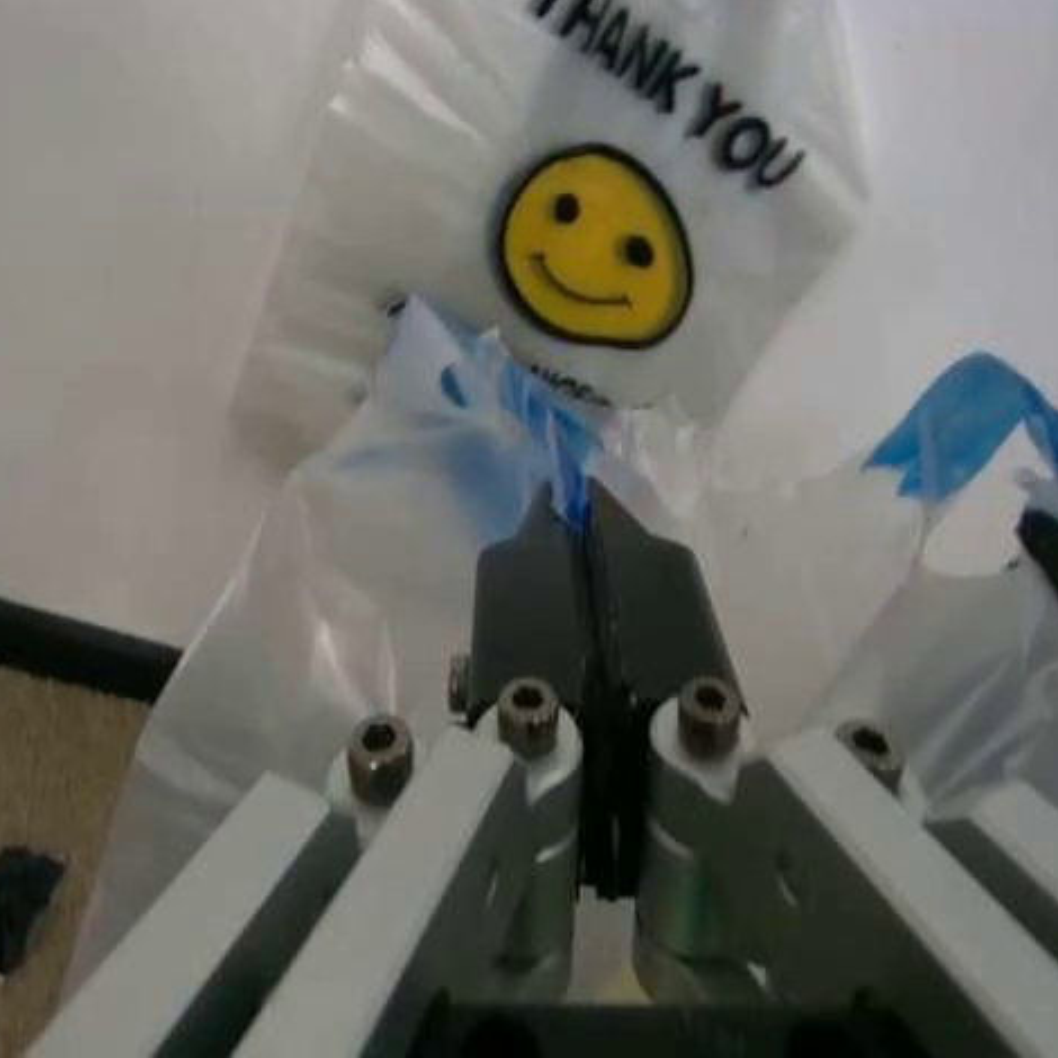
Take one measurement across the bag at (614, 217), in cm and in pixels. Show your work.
Actual size: about 33.0 cm
Edges: (291, 217), (854, 217)
Size in pixels = 854 - 291 = 563 px
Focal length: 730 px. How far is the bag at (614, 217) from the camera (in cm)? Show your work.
Distance = focal length * actual size / size in pixels = 730 * 33.0 / 563 = 42.8 cm
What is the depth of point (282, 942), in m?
0.069
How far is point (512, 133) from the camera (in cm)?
37.3
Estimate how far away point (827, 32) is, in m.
0.393
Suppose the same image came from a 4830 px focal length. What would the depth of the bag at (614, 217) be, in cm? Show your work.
Distance = focal length * actual size / size in pixels = 4830 * 33.0 / 563 = 283.1 cm
